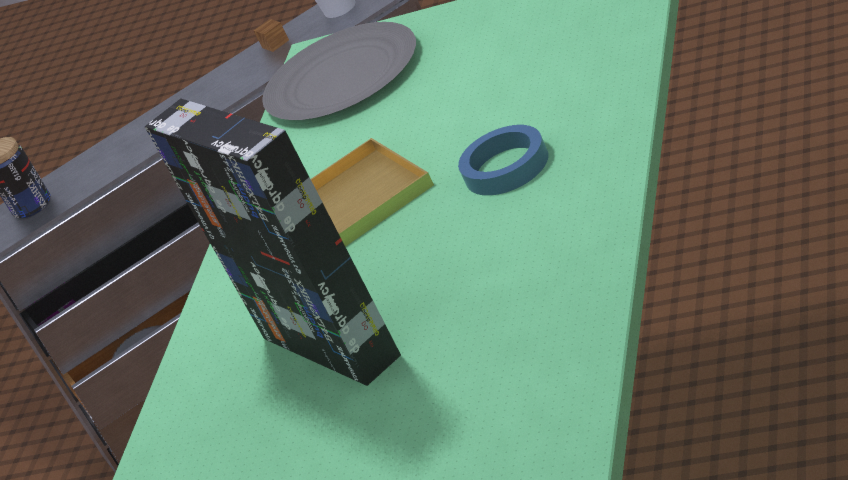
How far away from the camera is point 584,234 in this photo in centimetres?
205.7

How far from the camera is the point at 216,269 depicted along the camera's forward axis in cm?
229.8

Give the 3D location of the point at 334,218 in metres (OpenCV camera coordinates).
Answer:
(-0.107, -0.026, 2.280)

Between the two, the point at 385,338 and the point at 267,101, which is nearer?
the point at 385,338

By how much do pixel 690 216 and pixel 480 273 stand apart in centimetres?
150.3

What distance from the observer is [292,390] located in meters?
2.036

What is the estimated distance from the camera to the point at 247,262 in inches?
79.28

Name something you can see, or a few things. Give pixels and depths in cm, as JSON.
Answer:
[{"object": "tray", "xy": [368, 188], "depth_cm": 230.5}, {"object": "box", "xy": [274, 237], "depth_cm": 190.9}]

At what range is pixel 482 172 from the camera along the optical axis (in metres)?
2.192

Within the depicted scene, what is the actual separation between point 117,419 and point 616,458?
1.745 metres

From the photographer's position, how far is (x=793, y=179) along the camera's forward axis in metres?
3.480

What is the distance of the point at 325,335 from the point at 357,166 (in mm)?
421

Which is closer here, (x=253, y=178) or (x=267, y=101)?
(x=253, y=178)

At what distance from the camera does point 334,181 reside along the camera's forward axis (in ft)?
7.710

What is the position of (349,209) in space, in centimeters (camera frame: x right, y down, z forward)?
(-8.9, -3.7, 228.3)

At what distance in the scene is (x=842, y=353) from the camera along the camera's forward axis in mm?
3055

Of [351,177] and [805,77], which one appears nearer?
[351,177]

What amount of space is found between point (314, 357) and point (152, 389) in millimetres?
213
